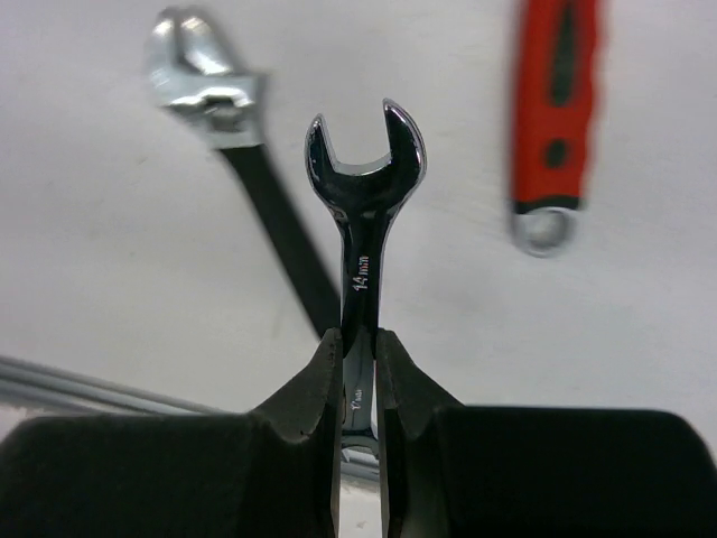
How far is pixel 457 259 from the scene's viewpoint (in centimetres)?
24.1

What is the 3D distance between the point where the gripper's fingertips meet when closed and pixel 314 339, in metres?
0.13

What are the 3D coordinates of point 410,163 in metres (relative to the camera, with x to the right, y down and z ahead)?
(0.011, -0.025, 0.102)

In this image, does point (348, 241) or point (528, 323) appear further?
point (528, 323)

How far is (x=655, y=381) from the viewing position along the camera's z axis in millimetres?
276

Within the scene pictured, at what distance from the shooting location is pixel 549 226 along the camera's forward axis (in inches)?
8.89

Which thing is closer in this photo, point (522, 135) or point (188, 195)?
point (522, 135)

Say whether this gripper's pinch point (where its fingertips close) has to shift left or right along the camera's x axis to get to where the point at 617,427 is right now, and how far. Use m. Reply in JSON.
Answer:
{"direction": "right", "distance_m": 0.021}

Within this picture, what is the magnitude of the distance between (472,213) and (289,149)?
0.10m

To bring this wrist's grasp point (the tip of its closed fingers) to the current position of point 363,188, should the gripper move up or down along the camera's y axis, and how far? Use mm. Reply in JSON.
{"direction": "up", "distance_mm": 43}

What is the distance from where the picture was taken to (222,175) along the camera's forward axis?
8.81 inches

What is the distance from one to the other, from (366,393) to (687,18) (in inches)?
7.98

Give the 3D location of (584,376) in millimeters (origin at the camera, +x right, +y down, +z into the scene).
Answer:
(139, 65, 276)

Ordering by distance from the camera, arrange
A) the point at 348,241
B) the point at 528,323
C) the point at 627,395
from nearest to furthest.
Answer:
1. the point at 348,241
2. the point at 528,323
3. the point at 627,395

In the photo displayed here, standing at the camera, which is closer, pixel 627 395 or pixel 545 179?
pixel 545 179

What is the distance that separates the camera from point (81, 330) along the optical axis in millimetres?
275

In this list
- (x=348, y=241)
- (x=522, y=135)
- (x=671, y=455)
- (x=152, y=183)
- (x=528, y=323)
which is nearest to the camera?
(x=671, y=455)

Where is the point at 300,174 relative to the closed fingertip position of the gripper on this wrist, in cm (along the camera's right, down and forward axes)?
(-3.0, -7.3, 7.4)

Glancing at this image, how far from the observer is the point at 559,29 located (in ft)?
0.57

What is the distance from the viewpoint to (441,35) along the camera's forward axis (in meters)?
0.19

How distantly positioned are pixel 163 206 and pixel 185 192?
0.02m

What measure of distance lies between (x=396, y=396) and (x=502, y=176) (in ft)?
0.53

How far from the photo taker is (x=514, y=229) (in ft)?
0.75

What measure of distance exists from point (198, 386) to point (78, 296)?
0.302ft

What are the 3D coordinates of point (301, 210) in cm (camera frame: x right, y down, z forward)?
(-3.2, -3.2, 23.0)

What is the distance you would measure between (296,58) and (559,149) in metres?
0.12

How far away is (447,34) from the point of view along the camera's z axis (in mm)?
190
